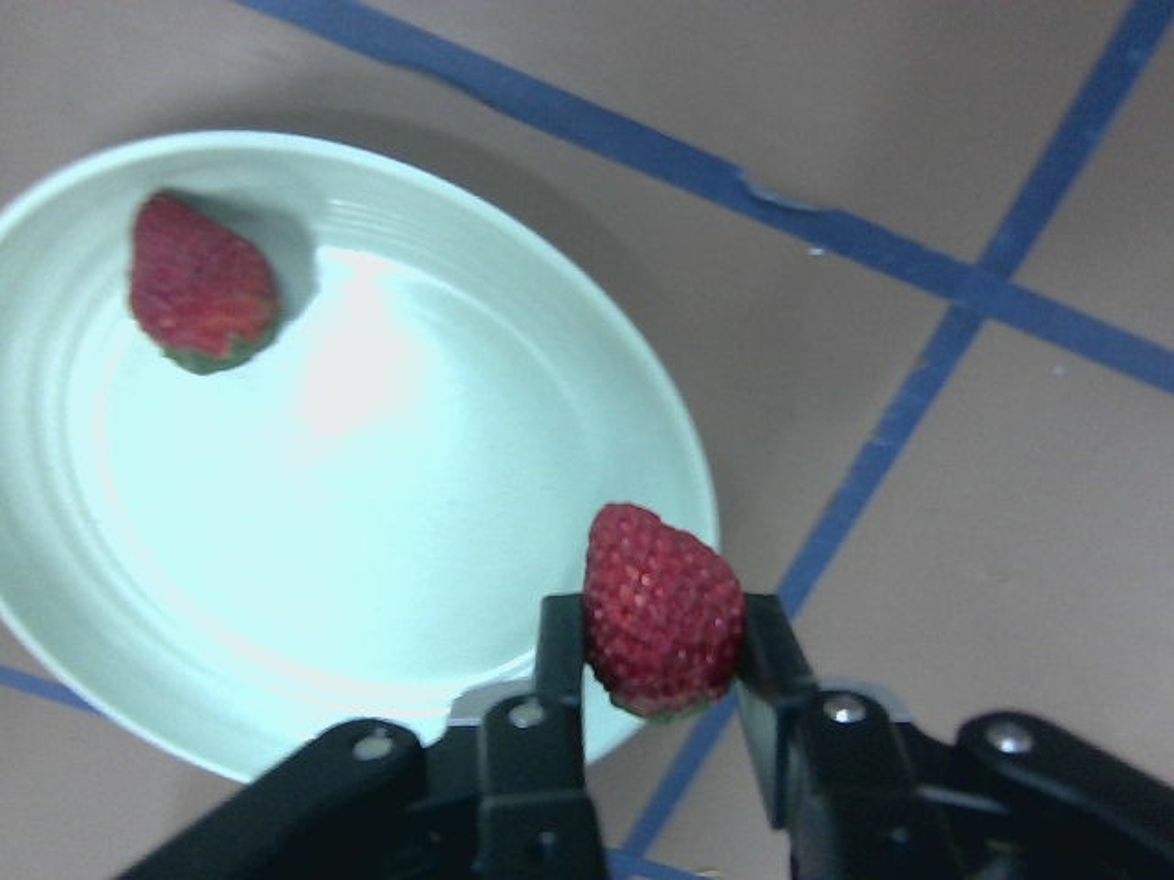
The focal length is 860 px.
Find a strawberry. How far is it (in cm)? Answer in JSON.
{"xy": [663, 596], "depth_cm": 14.0}
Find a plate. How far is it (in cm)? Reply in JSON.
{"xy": [303, 539], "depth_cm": 24.1}
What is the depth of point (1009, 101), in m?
0.185
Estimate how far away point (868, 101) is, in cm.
18.6
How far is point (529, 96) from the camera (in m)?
0.189
